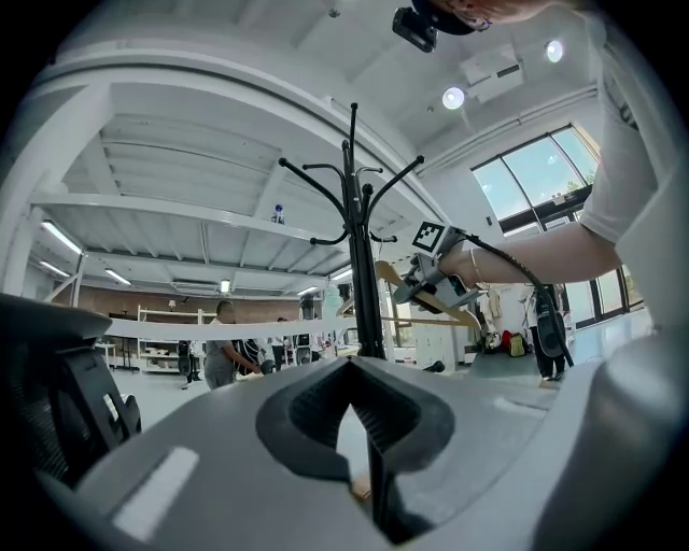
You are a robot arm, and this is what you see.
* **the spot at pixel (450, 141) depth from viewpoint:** 2976 mm
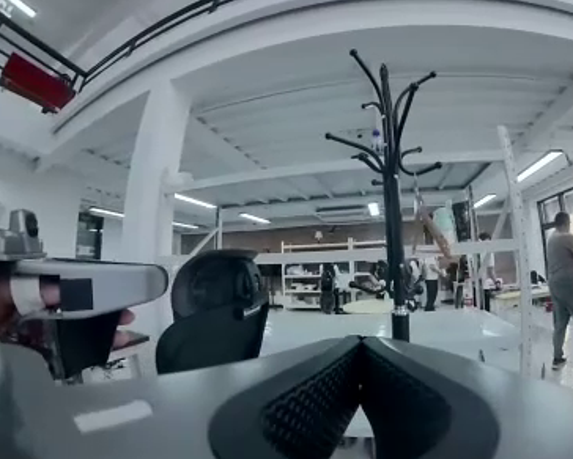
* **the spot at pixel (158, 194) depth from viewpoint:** 1516 mm
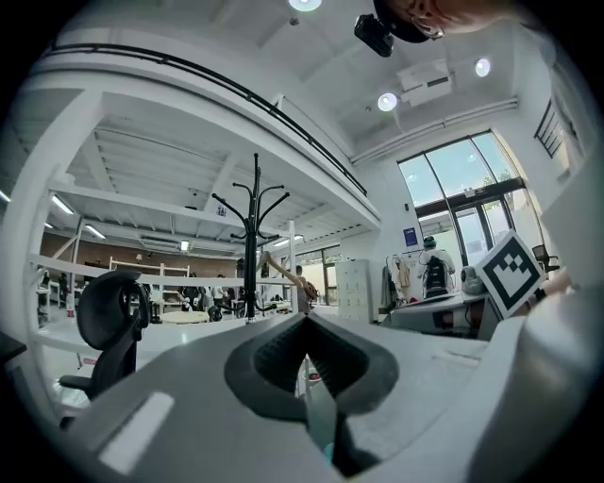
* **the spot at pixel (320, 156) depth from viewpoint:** 1739 mm
